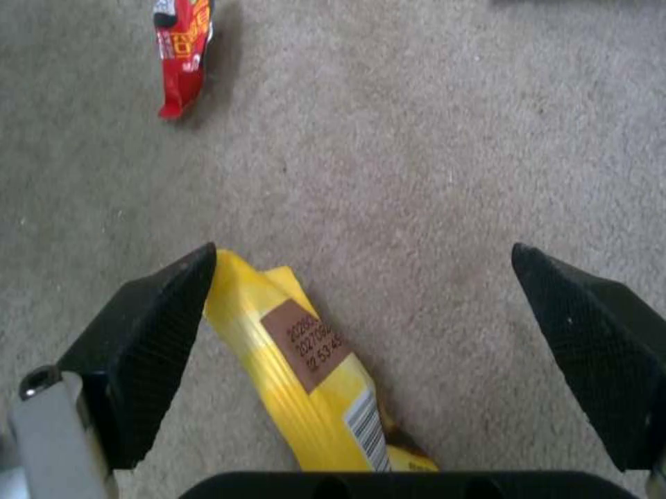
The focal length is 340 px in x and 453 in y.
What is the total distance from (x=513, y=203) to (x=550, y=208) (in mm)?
19

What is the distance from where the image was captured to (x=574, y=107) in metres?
0.189

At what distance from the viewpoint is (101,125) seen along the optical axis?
0.200 meters

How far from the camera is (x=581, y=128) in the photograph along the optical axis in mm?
185

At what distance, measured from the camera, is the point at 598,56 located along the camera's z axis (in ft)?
0.645

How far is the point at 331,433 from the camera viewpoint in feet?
0.400

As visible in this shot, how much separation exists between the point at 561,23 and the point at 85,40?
0.996 feet

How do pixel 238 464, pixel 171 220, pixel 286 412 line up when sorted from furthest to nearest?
pixel 171 220
pixel 238 464
pixel 286 412

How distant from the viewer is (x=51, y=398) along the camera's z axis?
2.47 inches

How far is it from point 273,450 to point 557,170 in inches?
7.16

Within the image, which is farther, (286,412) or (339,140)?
(339,140)

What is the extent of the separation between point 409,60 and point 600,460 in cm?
17.9

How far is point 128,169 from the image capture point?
0.628ft

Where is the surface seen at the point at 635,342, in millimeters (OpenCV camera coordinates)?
(66, 15, 73)

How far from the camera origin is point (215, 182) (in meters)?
0.187

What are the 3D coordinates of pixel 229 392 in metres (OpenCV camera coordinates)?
(-0.049, 0.050, 0.159)

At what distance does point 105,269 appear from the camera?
0.178 m

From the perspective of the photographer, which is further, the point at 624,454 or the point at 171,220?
the point at 171,220

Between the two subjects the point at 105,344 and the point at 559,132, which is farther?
the point at 559,132

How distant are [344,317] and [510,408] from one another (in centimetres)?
8.3

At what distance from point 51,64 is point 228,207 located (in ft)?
0.484

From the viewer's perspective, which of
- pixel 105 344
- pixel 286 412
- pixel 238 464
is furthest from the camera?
pixel 238 464

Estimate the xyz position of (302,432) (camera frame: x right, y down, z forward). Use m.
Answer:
(-0.011, 0.049, 0.123)
